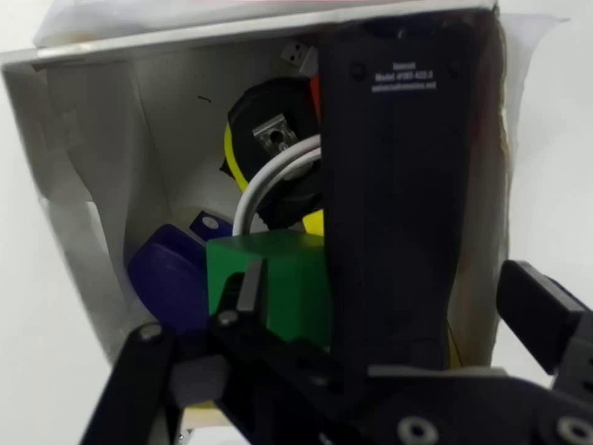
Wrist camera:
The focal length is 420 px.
| excess range of the spot at pixel (498, 339) relative to the black-and-yellow tape measure at (265, 101) | 0.074 meters |
| more distant of the spot at pixel (500, 70) / the spot at pixel (474, 287) | the spot at pixel (474, 287) |
| the spot at pixel (579, 80) depth estimate | 0.221 meters |
